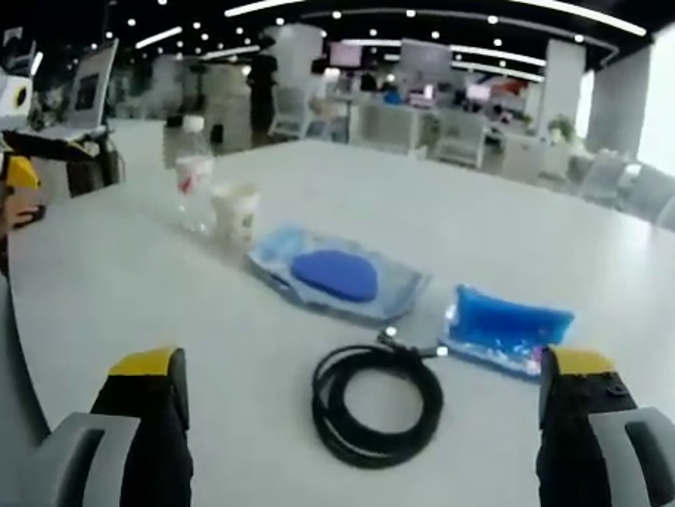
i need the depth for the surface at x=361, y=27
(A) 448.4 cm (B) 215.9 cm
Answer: A
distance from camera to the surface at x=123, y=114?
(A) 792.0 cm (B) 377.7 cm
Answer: B
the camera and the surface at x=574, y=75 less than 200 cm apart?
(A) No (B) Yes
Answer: A
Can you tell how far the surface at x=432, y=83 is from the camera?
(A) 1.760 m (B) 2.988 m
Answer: B
